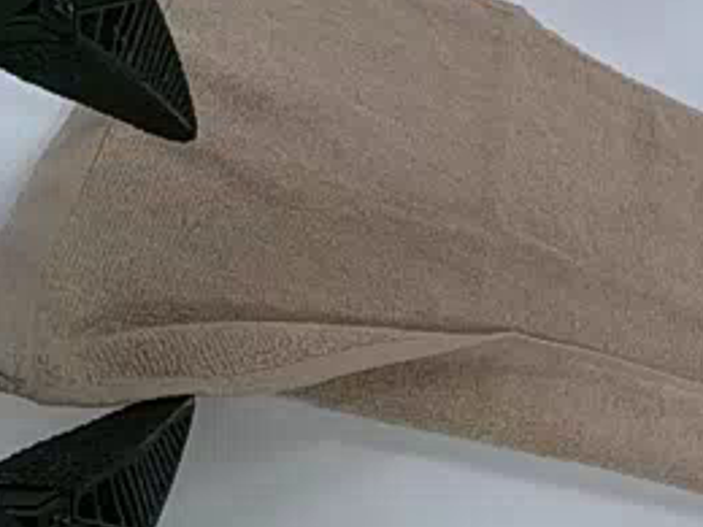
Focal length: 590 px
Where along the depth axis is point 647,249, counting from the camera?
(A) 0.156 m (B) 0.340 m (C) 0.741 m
B
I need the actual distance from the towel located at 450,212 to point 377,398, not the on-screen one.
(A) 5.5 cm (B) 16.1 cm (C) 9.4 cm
C
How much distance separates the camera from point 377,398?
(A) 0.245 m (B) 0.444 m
A
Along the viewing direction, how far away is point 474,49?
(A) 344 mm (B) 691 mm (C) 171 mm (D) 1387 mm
A
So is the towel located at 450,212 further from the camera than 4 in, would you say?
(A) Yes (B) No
A
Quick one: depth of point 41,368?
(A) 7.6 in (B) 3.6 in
A
